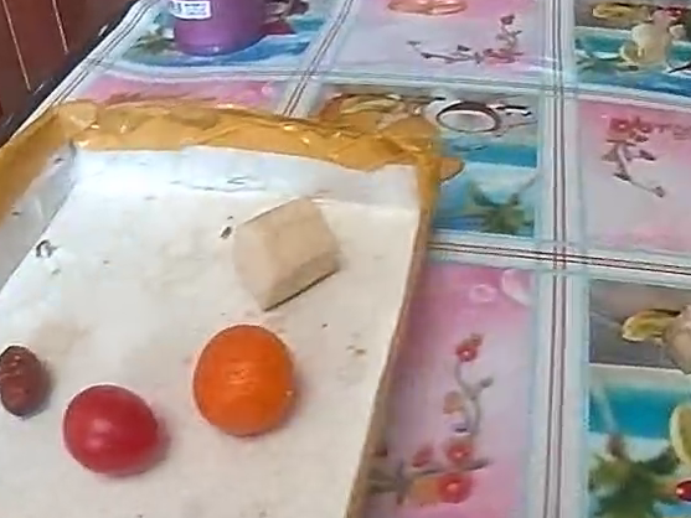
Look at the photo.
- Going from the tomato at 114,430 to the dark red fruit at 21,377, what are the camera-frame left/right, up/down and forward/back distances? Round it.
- 5 cm left; 2 cm up; 2 cm forward
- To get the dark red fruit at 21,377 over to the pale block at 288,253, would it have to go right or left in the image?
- Right
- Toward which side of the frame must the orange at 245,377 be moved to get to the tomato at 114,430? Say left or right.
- Left
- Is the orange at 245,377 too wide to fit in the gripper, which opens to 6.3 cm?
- No
